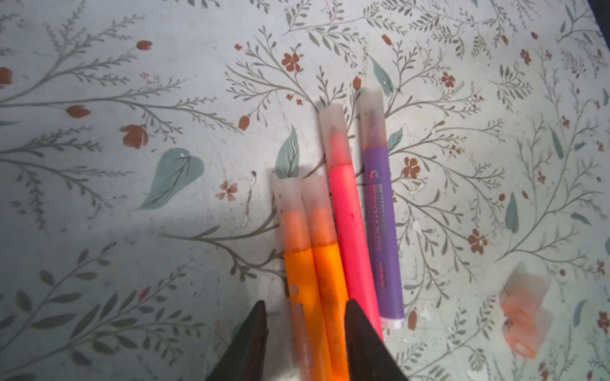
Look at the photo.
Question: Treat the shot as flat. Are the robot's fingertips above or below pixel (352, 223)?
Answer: Below

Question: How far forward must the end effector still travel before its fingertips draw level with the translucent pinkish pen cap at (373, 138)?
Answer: Roughly 70 mm

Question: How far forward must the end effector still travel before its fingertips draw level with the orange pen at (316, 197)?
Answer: Roughly 41 mm

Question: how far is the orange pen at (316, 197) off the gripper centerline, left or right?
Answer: Right by 7 mm

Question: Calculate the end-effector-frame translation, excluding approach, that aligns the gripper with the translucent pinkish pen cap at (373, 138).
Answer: Right by 44 mm, up by 55 mm

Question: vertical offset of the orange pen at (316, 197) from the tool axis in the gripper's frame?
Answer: Up by 32 mm

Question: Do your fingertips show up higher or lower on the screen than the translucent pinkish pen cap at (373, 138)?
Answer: Lower

